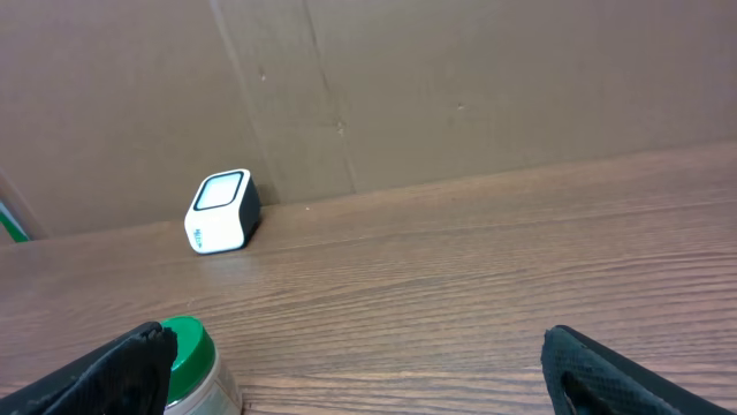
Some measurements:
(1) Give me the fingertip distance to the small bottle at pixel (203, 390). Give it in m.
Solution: 0.216 metres.
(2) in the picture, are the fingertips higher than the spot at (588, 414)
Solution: Yes.
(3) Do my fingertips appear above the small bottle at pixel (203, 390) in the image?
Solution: Yes.
